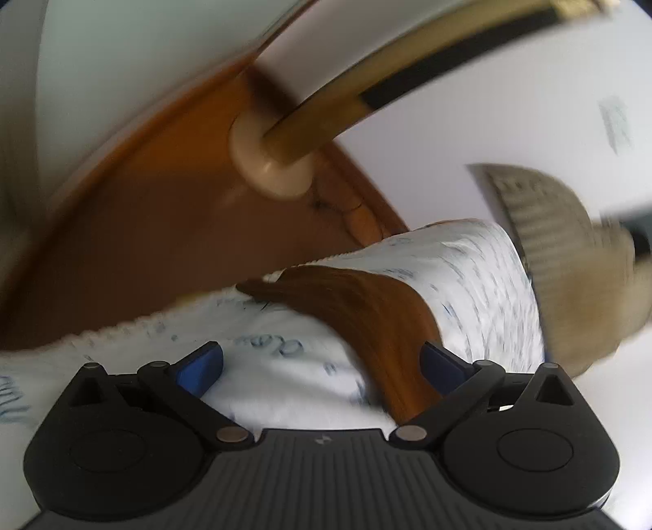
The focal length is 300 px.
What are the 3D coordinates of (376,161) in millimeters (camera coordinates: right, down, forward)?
(177, -375, 990)

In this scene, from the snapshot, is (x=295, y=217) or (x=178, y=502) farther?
(x=295, y=217)

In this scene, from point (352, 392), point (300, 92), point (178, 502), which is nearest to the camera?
point (178, 502)

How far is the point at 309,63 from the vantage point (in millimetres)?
743

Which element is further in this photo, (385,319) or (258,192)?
(258,192)

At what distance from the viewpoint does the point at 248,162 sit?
76.1 centimetres

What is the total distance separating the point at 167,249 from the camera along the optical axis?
0.582 meters

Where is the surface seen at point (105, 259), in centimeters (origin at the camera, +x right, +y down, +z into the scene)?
(-42.1, -2.3, 47.7)

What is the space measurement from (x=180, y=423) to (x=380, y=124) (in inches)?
38.47

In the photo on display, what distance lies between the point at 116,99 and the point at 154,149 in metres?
0.270

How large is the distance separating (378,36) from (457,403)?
0.870m

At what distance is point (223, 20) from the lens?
391 millimetres

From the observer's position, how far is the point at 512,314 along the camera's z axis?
441 millimetres

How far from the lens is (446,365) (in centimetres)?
11.0

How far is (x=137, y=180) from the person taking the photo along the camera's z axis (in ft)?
1.788

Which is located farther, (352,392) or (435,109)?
(435,109)

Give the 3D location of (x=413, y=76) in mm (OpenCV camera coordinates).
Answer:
(189, -412, 534)

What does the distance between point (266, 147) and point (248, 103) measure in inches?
6.69

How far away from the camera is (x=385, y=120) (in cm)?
86.3

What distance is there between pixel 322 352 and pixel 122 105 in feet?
1.603

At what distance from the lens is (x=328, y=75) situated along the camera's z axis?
0.762 m

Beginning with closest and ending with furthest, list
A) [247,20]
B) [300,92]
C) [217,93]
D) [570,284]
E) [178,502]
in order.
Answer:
[178,502] < [247,20] < [217,93] < [300,92] < [570,284]

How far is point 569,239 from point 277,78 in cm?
118.3
